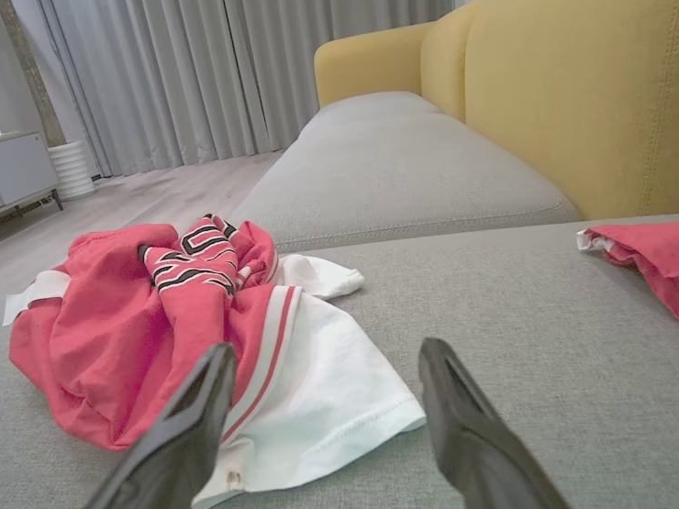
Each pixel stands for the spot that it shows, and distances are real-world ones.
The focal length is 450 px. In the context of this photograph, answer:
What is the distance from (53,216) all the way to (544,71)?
2914 millimetres

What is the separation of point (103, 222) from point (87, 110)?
6.012 feet

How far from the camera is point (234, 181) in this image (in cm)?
293.1

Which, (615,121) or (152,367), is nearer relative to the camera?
(152,367)

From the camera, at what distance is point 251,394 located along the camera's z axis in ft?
0.693

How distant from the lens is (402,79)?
2.729 m

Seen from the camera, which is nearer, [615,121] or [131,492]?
[131,492]

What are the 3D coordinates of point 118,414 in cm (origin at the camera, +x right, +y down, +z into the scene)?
(-10.2, 7.3, 19.6)

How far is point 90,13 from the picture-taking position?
350.0 cm

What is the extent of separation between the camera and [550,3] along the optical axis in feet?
2.664

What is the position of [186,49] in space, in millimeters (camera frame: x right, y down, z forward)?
(-1153, -1528, 3581)

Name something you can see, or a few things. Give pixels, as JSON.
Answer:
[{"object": "garment", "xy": [172, 339]}]

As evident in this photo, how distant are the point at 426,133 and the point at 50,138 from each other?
2.992m

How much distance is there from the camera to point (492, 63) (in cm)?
121.4

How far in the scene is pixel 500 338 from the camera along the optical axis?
0.271 meters

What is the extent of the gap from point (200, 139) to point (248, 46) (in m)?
0.795

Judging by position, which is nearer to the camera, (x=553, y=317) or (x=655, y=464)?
(x=655, y=464)

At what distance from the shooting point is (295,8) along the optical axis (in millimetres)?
3468
